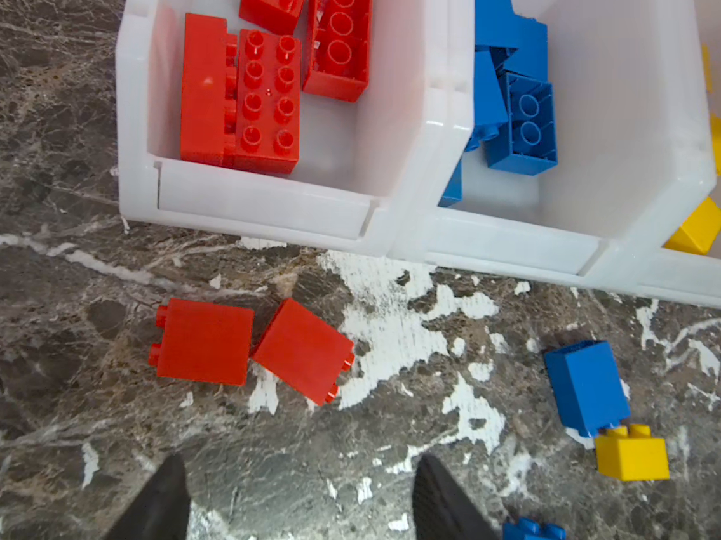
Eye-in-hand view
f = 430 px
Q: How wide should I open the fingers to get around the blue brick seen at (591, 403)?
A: 3.6 cm
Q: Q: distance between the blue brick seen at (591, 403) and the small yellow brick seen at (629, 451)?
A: 3.1 cm
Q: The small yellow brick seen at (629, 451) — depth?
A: 22.8 cm
